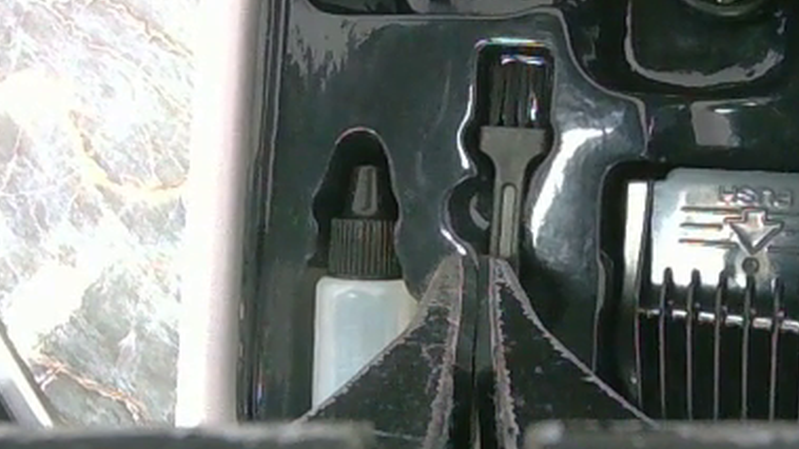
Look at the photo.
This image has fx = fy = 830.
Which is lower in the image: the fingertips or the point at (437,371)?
the point at (437,371)
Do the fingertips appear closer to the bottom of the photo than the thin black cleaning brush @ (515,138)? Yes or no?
yes
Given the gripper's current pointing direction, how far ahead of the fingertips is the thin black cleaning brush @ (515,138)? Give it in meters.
about 0.022 meters
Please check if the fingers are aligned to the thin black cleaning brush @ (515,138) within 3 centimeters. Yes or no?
yes
